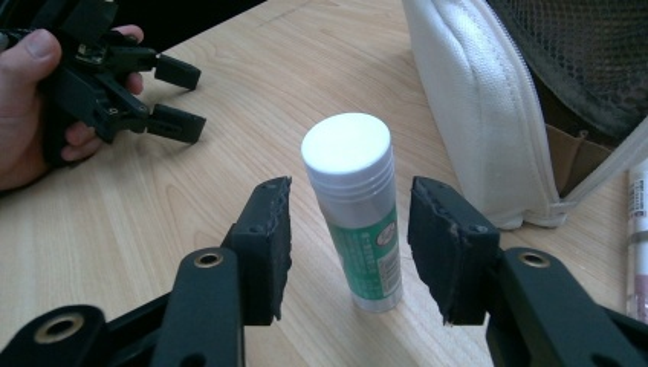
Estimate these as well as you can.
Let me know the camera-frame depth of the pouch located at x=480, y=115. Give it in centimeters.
11.8 cm
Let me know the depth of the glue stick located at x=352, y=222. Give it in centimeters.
10.1 cm
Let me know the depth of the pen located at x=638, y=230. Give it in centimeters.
14.8 cm
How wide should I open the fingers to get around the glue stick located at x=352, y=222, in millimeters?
23 mm
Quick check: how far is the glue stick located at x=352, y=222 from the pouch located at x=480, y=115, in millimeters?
62 mm
